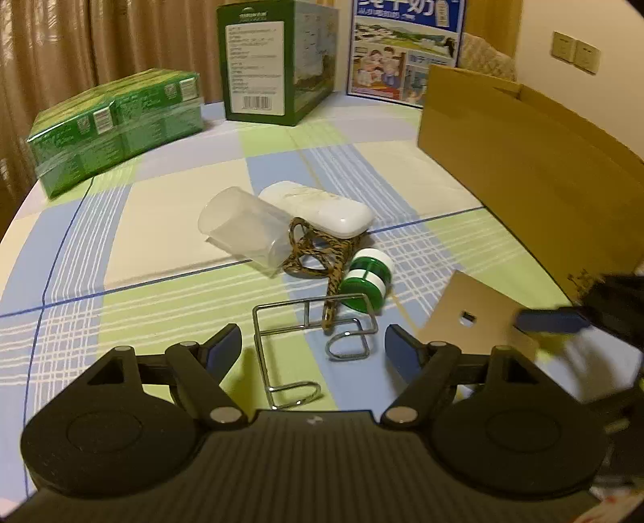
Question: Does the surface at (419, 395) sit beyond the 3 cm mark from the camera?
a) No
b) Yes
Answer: b

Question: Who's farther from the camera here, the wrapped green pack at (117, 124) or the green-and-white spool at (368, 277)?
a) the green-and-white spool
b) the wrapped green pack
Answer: b

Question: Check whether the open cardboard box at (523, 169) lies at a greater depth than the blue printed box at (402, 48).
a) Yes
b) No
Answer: b

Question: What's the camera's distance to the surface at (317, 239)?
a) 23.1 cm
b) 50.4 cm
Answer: a

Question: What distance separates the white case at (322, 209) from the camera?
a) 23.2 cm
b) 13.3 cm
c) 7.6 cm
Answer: a

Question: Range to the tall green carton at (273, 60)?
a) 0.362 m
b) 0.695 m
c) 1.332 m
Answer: a

